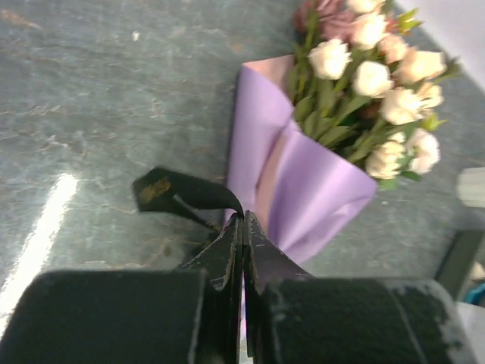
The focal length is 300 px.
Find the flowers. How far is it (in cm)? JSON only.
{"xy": [372, 76], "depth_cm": 34.3}
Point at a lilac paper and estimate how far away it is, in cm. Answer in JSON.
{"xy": [311, 189], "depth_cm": 31.1}
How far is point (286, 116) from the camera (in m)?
0.335
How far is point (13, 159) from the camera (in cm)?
28.6
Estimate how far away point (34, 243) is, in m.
0.291
